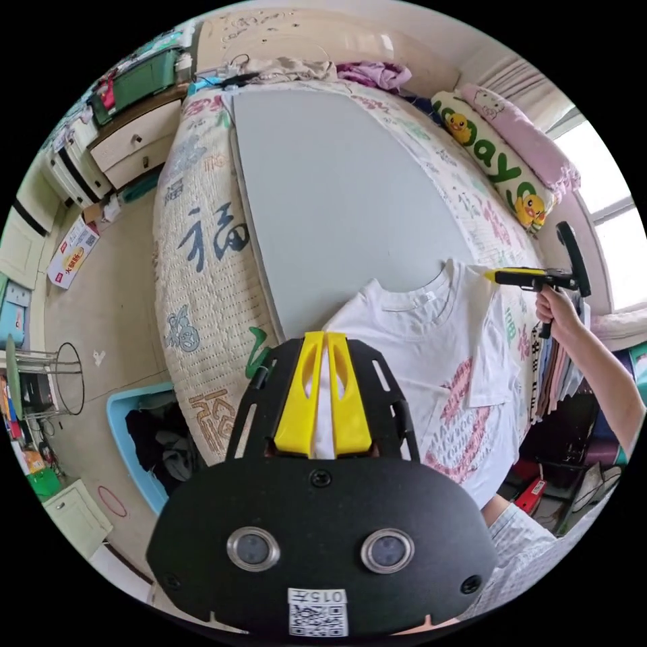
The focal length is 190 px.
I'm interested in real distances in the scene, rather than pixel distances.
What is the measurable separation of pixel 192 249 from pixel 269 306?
6.71 inches

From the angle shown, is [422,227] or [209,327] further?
[422,227]

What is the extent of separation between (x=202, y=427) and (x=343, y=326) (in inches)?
10.00

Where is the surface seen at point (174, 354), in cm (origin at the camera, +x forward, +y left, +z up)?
(23.1, 23.0, -3.8)

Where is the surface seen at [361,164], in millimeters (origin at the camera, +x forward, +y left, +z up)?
(323, -81, 371)

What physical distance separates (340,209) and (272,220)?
11.7 cm

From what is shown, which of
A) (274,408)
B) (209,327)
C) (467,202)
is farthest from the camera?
(467,202)

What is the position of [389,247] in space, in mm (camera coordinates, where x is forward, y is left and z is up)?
(297, -110, 142)

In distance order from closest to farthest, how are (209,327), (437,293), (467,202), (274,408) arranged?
(274,408) < (209,327) < (437,293) < (467,202)

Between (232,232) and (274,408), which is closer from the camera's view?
(274,408)

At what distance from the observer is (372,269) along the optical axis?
28.1cm

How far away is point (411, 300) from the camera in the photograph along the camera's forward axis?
28.9 cm

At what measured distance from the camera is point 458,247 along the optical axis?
35.6 cm

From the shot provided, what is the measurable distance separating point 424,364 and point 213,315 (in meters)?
0.332

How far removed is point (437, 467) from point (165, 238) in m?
0.648

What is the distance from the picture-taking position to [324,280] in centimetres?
25.9

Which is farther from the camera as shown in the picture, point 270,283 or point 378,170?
point 378,170

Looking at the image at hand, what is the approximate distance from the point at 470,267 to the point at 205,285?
1.761 ft

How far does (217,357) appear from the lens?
0.236 metres

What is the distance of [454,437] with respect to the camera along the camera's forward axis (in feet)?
0.919

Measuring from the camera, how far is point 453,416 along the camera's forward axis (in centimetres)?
28.4

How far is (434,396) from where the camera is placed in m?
0.278

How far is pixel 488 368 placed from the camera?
32.9cm
